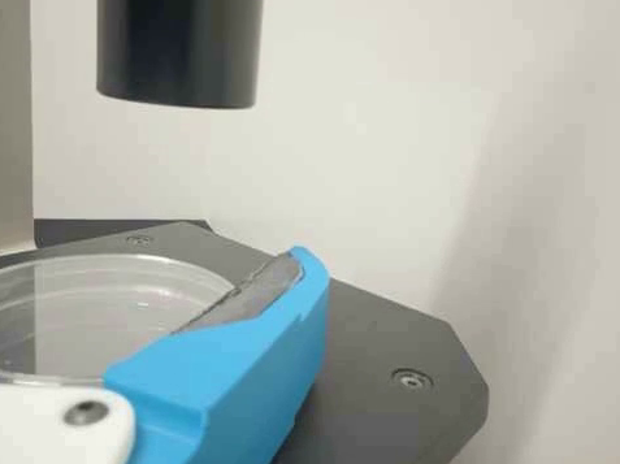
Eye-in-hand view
> The black condenser tube near (182, 0) — depth? Answer in inches. Just the number.
5.2
> Could you work out the distance between the spot at (579, 122) and the black condenser tube near (182, 0)? Answer in inches. Just the number.
8.7
> What's the depth of the spot at (498, 434) in this frame? Answer in inches. Just the number.
12.9
> Distance of the spot at (196, 7) from the lens? Answer in inches. Just the number.
5.2
> Please determine whether the spot at (579, 122) is closer to the camera than the spot at (193, 40). Yes or no?
No.
> Estimate the distance from the camera to the spot at (403, 196). Answer in inches. Just the number.
15.6
